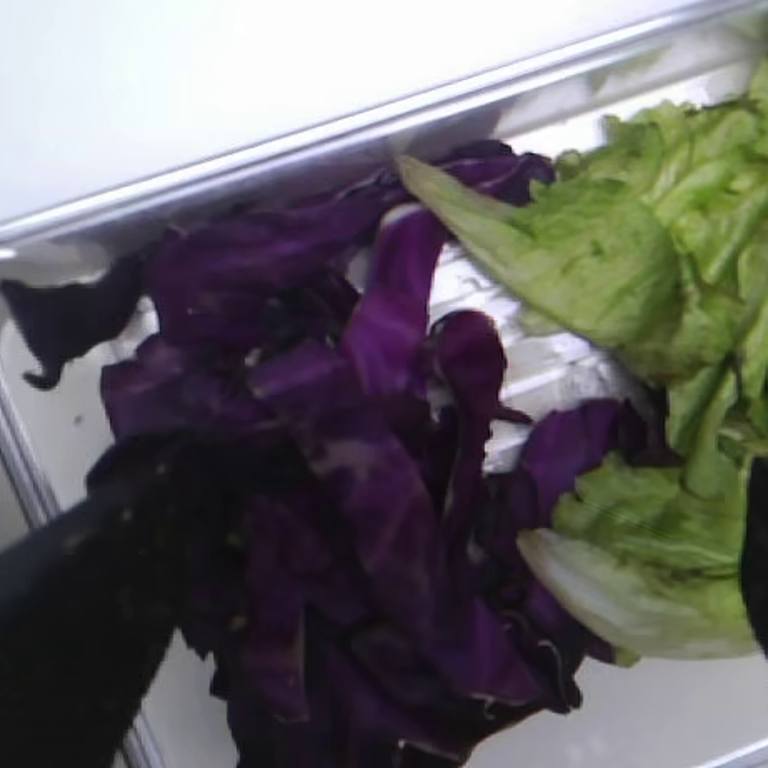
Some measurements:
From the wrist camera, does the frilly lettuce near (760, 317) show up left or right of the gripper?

right

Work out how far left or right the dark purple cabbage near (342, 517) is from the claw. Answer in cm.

2.3 cm to the left

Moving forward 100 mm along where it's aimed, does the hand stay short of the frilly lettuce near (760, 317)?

no

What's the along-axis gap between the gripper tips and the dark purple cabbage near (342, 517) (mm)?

~27 mm

